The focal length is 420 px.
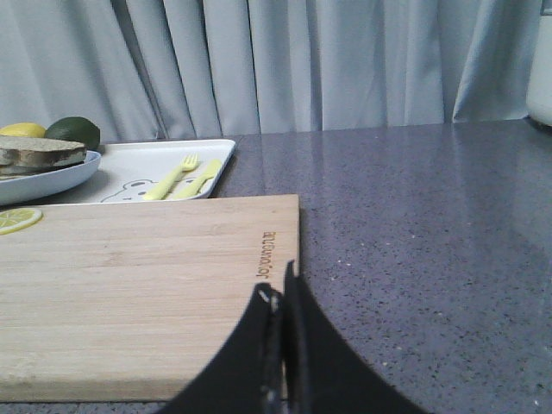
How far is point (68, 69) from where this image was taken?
29.92 inches

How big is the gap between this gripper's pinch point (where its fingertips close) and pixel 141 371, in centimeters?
13.4

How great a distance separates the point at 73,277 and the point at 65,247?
0.181 feet

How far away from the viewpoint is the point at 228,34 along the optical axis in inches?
28.18

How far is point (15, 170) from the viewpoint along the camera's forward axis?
48.5cm

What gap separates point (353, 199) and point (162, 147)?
37.0 cm

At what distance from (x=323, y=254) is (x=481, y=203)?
0.181 metres

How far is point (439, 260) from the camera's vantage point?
1.064ft

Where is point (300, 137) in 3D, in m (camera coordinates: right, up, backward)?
(0.047, 0.102, -0.729)

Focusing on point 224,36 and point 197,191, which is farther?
point 224,36

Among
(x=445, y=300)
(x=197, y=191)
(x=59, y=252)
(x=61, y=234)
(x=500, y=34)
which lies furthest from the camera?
(x=500, y=34)

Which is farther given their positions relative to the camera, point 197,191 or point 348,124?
point 348,124

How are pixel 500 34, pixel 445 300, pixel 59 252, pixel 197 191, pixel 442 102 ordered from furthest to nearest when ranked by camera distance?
1. pixel 442 102
2. pixel 500 34
3. pixel 197 191
4. pixel 59 252
5. pixel 445 300

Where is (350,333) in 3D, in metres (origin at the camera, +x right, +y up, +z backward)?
(0.046, -0.082, -0.255)

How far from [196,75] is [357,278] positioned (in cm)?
55.1

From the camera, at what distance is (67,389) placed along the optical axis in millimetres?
218

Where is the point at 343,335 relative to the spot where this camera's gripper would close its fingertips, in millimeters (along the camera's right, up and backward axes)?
(39, -50, -137)

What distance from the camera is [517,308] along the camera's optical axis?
266 mm

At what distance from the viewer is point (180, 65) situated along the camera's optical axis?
743mm

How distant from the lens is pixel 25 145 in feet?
1.629

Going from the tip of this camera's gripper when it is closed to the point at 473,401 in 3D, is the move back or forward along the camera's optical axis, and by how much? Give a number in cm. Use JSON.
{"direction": "forward", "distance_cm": 8.8}

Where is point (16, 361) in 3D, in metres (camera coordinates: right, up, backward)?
(-0.138, -0.088, -0.230)

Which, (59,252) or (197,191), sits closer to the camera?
(59,252)

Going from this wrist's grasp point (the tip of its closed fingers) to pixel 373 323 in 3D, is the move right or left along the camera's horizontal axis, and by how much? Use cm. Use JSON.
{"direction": "right", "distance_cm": 5.9}

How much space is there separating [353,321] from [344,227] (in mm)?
136

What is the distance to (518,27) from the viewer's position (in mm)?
666
